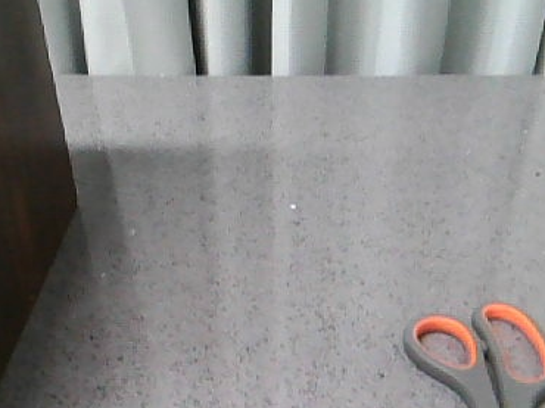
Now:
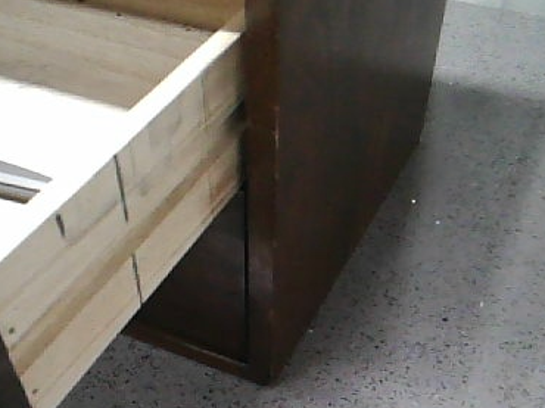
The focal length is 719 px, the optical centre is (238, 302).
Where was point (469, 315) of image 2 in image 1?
[140, 349]
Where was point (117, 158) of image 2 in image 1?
out of view
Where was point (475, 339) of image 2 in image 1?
[148, 368]
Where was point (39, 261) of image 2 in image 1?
out of view
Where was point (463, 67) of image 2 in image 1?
[109, 132]
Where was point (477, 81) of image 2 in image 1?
[123, 142]
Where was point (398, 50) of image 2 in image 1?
[3, 131]
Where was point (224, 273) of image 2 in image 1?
out of view
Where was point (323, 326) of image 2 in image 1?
[6, 399]
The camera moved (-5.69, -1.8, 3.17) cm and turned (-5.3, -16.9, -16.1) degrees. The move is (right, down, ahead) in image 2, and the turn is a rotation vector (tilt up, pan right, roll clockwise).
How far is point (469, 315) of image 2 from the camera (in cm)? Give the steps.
In image 1: (140, 349)
Lens distortion: small
Corrected for the turn = (140, 349) rotated by (5.3, 16.9, 16.1) degrees = (351, 284)
Shift in x = 351 − 469 = -118 px
Pixels from centre = 351 − 238 = 113 px
Depth = (focal length × move right − pixels from centre × move ahead) / shift = (719 × (-5.69) − 113 × 3.17) / (-118) = (-4091.11 − 358.21) / (-118) = -4449.32 / (-118) = 37.7 cm
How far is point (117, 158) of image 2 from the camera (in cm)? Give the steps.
In image 1: out of view, so can't triangulate
Depth by eye ≈ 19.6 cm
